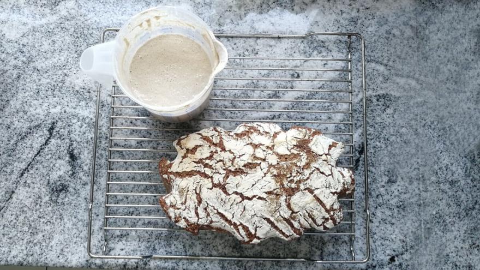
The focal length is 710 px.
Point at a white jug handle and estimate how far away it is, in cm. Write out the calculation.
Position in the image: (99, 63)
Endpoints: (97, 45), (102, 85)
Span in the image = sqrt((102 - 97)^2 + (85 - 45)^2) = 40 px
True span: about 5.9 cm
Distance from the camera = focal length * true span / span in the image = 710 * 5.9 / 40 = 104.7 cm
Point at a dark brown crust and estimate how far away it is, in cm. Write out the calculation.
Position in the image: (252, 165)
Endpoints: (163, 183), (352, 185)
Span in the image = sqrt((352 - 163)^2 + (185 - 183)^2) = 189 px
True span: about 27.5 cm
Distance from the camera = focal length * true span / span in the image = 710 * 27.5 / 189 = 103.3 cm
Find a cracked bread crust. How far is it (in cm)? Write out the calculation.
Position in the image: (255, 182)
Endpoints: (163, 182), (353, 180)
Span in the image = sqrt((353 - 163)^2 + (182 - 180)^2) = 190 px
True span: about 27.7 cm
Distance from the camera = focal length * true span / span in the image = 710 * 27.7 / 190 = 103.5 cm
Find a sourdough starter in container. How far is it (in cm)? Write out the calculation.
Position in the image: (169, 70)
Endpoints: (129, 81), (209, 59)
Span in the image = sqrt((209 - 129)^2 + (81 - 59)^2) = 83 px
True span: about 12.1 cm
Distance from the camera = focal length * true span / span in the image = 710 * 12.1 / 83 = 103.5 cm
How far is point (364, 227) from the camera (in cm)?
111.8
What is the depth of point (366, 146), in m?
1.109
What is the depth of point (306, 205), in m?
1.037
